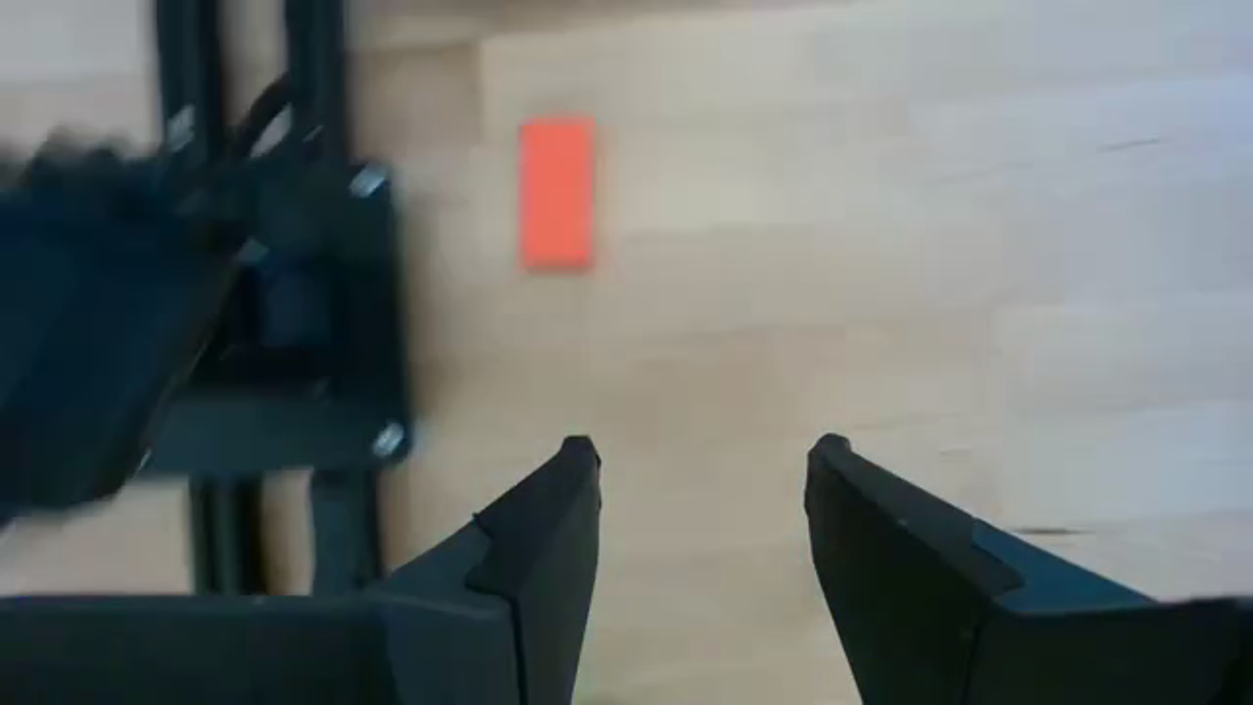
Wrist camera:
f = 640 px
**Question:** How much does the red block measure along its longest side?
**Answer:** 64 mm

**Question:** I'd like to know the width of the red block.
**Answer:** 31 mm

